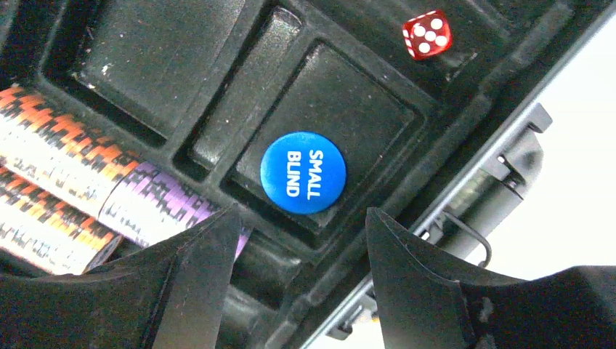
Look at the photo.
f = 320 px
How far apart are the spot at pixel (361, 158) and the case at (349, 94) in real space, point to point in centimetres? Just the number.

3.7

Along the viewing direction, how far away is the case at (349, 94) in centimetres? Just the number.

17.1

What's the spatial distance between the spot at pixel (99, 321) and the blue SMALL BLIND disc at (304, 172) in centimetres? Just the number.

13.3

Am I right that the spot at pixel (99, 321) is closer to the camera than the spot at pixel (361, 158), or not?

yes

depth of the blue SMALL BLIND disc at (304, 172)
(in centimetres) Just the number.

18.1

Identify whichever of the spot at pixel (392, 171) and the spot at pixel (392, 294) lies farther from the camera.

spot at pixel (392, 171)

